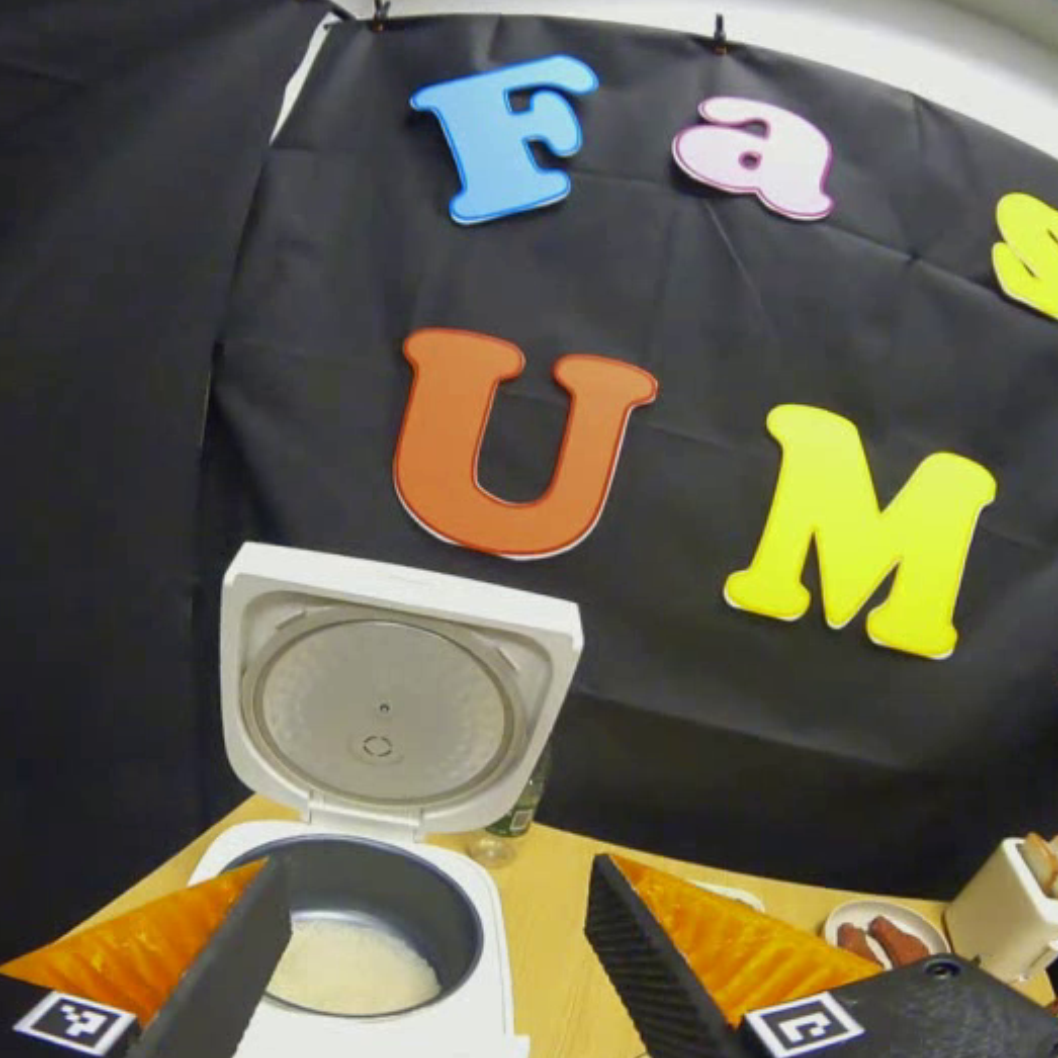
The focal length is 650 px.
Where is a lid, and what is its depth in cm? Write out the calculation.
Position in the image: (393, 668)
Opposite edges: (220, 671), (551, 726)
Span in pixels = sqrt((551 - 220)^2 + (726 - 671)^2) = 336 px
Physical span: about 22.0 cm
Distance from the camera = focal length * physical span / span in pixels = 650 * 22.0 / 336 = 42.6 cm
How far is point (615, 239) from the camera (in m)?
0.655
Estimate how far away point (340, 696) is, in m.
0.411
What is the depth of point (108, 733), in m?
0.767
